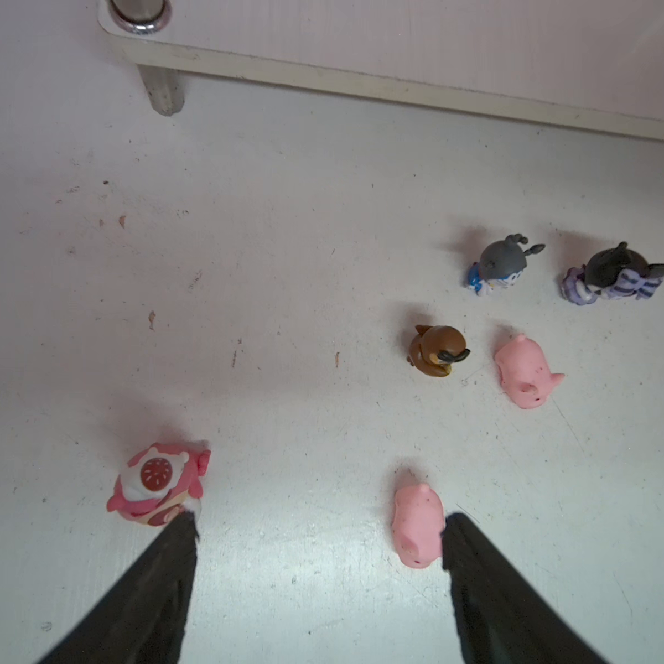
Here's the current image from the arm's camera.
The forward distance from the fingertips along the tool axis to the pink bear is 5.6 centimeters.
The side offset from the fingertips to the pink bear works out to 7.2 centimeters to the left.
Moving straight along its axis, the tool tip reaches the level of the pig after 8.2 centimeters.
